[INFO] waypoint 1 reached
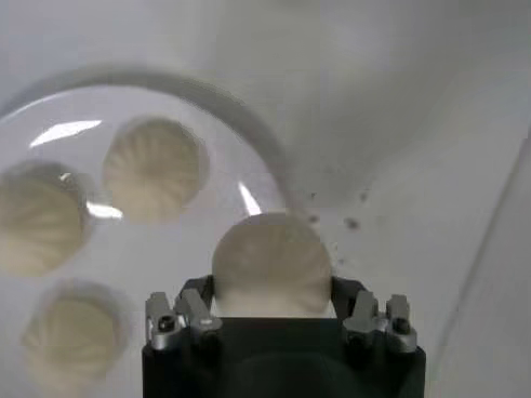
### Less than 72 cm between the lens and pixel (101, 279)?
Yep.

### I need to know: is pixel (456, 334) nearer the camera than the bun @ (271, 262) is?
Nope.

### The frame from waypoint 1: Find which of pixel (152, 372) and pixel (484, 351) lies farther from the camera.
Pixel (484, 351) is farther.

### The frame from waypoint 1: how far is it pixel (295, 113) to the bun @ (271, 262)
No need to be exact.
It comes to 18 cm.

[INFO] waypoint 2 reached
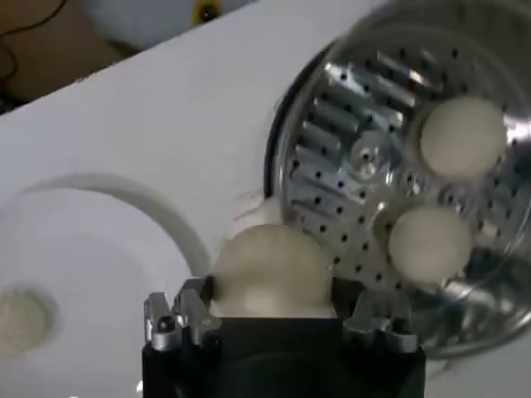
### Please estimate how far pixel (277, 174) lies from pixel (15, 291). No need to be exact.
I'd say 39 cm.

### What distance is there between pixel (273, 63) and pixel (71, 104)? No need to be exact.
approx 26 cm

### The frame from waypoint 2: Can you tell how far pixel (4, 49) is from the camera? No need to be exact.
Estimated at 103 cm.

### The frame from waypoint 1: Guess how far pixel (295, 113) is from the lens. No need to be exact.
It's 35 cm away.

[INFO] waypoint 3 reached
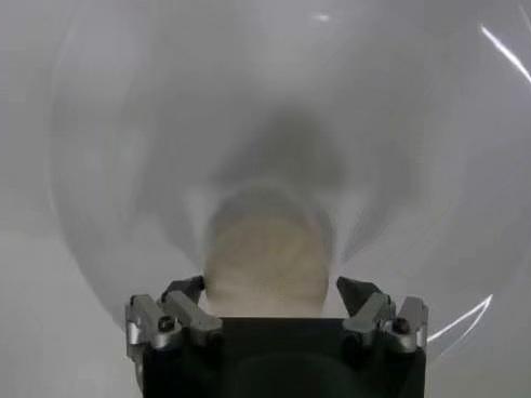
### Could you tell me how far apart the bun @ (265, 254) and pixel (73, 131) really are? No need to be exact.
About 14 cm.

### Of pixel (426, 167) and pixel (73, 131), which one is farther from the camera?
Pixel (426, 167) is further.

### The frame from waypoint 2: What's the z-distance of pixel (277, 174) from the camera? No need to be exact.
I'd estimate 31 cm.

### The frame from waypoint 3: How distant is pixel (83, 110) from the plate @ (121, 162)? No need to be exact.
approx 4 cm

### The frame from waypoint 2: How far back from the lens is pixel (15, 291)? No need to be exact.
That's 45 cm.

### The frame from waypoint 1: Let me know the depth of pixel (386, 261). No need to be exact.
That's 38 cm.

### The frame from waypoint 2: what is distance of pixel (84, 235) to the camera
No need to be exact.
It's roughly 45 cm from the lens.

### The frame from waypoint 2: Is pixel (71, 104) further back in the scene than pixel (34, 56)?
Nope.

